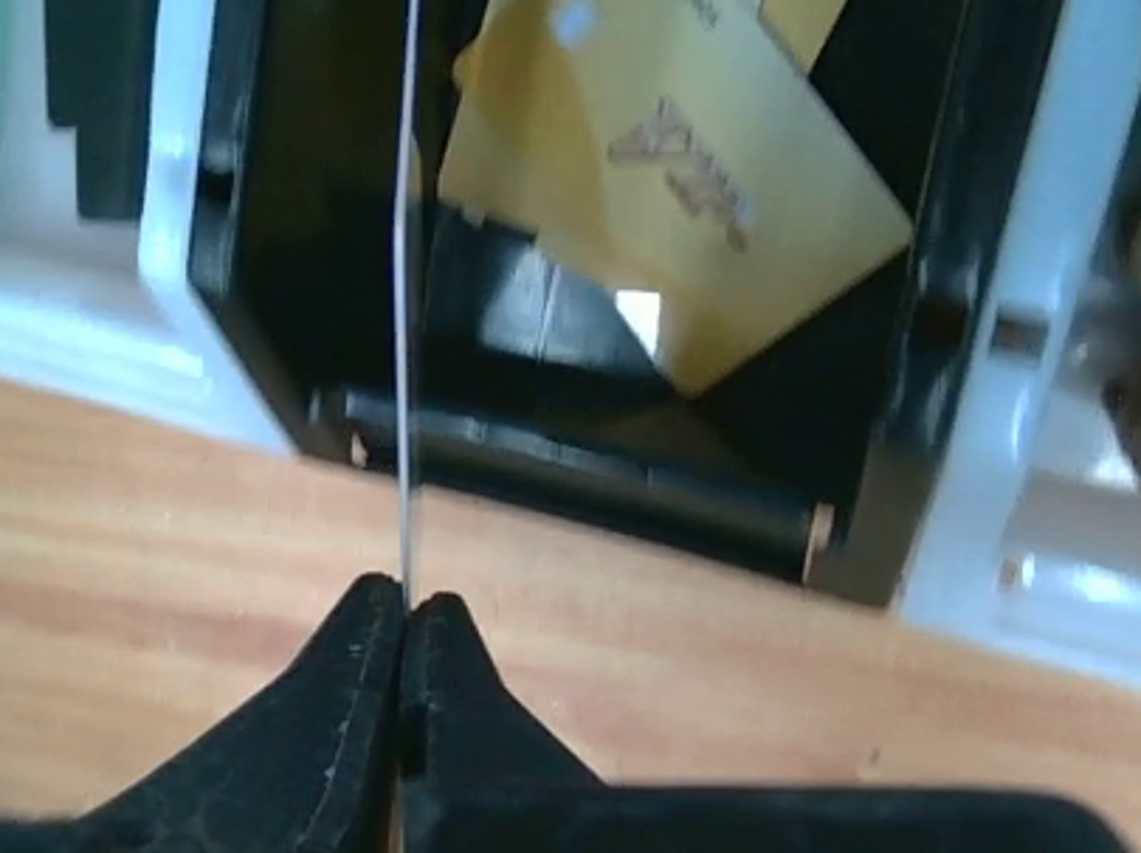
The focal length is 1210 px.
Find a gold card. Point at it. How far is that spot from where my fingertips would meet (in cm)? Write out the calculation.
Where the fingertips would meet: at (406, 607), depth: about 14.9 cm
Gold card: at (638, 88), depth: about 23.6 cm
Ahead = object depth - fingertip depth = 23.6 - 14.9 = 8.7 cm
Right of the fingertips: about 4.2 cm
Down from the fingertips: about -9.1 cm
Straight-line distance = sqrt(ahead^2 + right^2 + down^2) = sqrt(8.7^2 + 4.2^2 + (-9.1)^2) = 13.3 cm
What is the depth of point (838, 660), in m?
0.25
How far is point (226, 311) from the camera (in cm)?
20.4
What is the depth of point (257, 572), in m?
0.30
